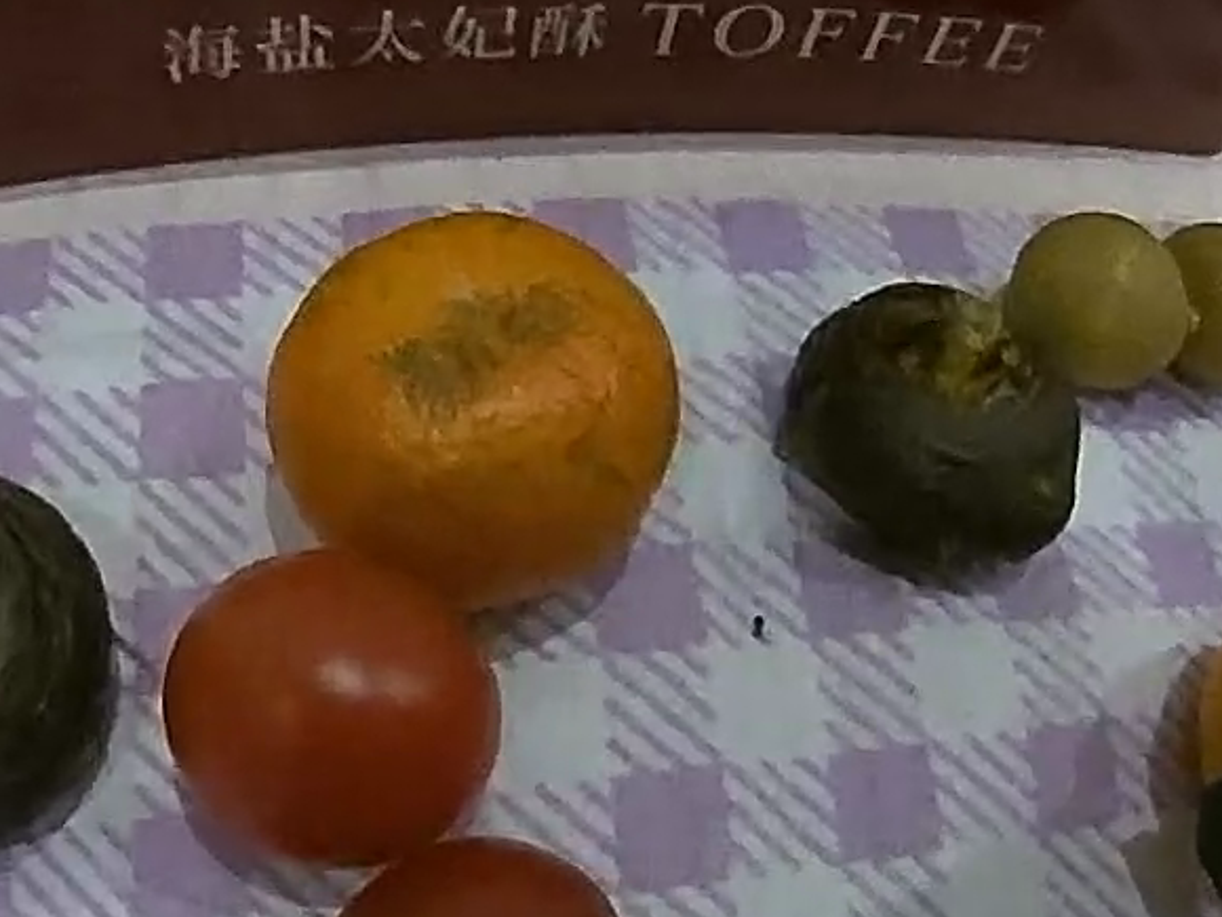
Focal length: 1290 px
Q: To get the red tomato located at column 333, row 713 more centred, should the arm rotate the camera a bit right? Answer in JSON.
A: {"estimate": "no"}
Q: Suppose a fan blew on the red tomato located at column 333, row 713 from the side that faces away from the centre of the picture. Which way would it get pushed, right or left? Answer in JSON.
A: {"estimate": "right"}
